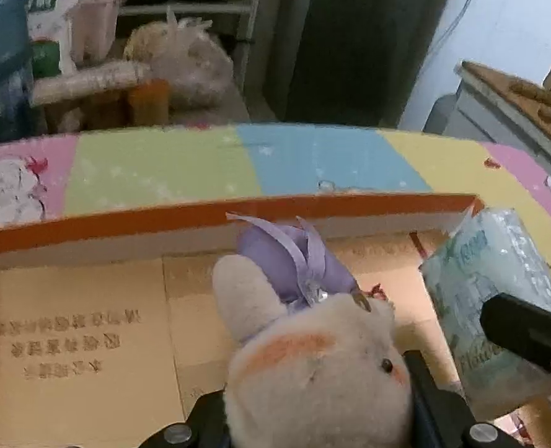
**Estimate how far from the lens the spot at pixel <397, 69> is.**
183.4 cm

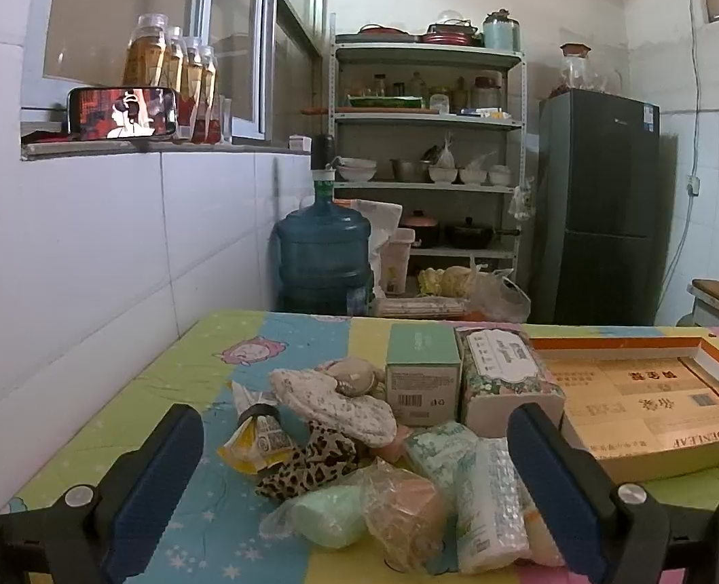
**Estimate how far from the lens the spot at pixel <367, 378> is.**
35.7 cm

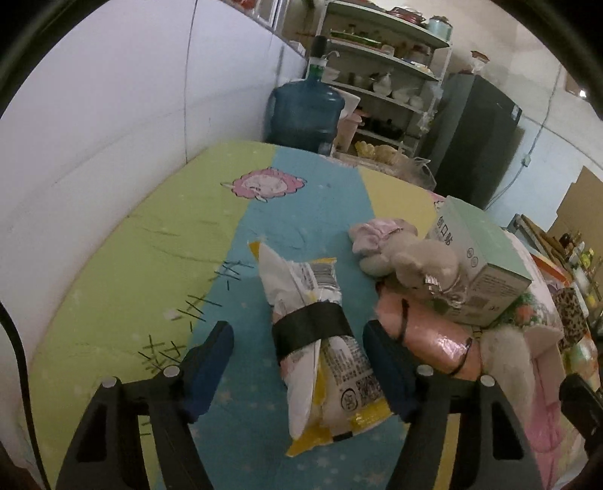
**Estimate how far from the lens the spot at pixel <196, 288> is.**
14.0 cm

